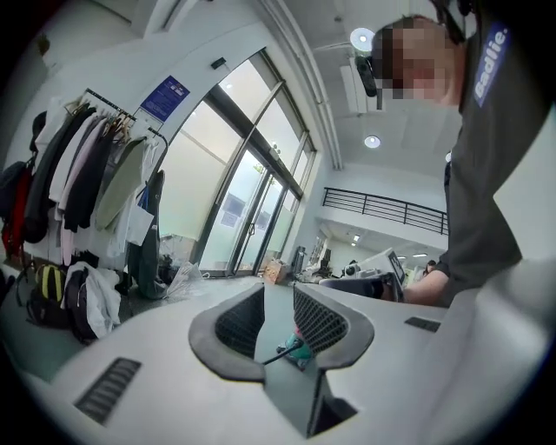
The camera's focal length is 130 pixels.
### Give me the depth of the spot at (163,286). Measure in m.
1.045 m

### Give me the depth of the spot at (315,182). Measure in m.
4.165 m

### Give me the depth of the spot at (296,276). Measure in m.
4.158 m

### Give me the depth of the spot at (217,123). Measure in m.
1.569 m

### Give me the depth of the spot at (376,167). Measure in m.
4.213 m

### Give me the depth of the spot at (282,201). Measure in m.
3.292 m

